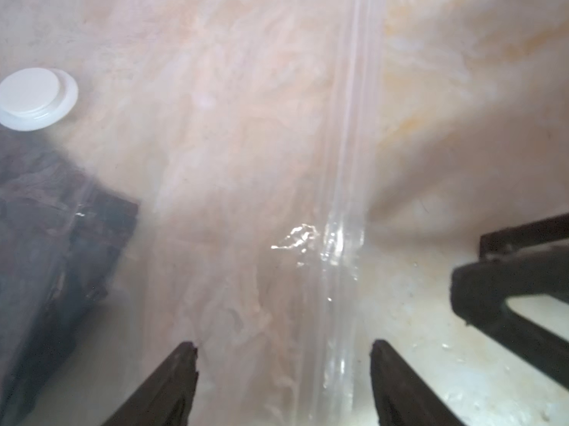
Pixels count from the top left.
<question>What depth does the camera see the surface at x=334, y=77 at? In mm, please. Roughly is fine. Just the number.</question>
<answer>179</answer>
<question>The surface at x=261, y=180: how much farther than the surface at x=401, y=268? In mm, please. Roughly is fine. Just the number.</question>
<answer>23</answer>
<question>the depth at the surface at x=395, y=345? In mm, please. Roughly is fine. Just the number.</question>
<answer>138</answer>
